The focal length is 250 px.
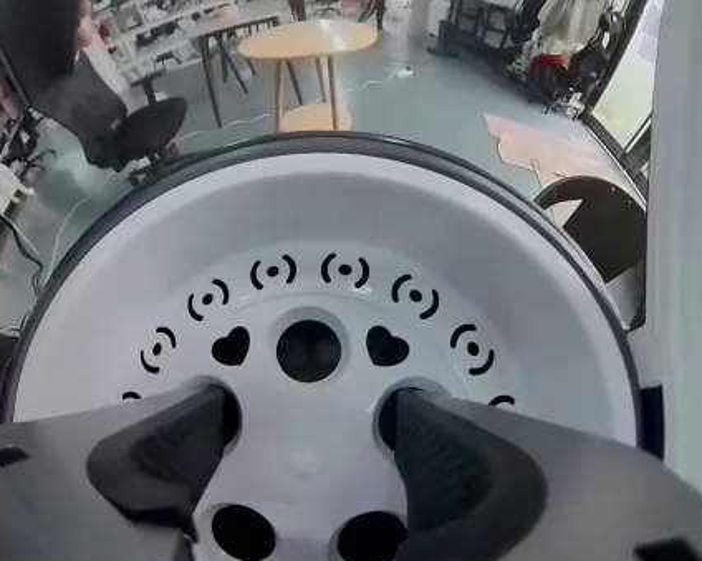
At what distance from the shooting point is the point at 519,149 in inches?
67.80

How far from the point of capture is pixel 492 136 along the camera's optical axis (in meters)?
1.774

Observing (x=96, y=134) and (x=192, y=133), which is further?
(x=192, y=133)

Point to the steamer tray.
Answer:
(336, 212)

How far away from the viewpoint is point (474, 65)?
2.498 m

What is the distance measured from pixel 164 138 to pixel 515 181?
2146 mm

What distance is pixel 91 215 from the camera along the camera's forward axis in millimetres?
1278

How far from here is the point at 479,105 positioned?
2001 millimetres

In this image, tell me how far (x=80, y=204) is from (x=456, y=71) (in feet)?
13.343

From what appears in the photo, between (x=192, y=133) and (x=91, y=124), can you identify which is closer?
(x=91, y=124)

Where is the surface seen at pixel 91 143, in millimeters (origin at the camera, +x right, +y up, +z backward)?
(-1330, 727, -790)

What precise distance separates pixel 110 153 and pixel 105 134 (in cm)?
11.8

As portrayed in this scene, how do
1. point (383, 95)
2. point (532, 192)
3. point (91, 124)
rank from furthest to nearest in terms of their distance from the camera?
1. point (383, 95)
2. point (532, 192)
3. point (91, 124)

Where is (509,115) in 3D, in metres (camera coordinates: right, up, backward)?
(1.549, 1.521, -1.971)

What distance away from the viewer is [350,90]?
2009 millimetres

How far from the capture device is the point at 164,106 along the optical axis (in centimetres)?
101.8

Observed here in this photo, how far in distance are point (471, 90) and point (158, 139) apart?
2.829m

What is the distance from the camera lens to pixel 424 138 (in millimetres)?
1714
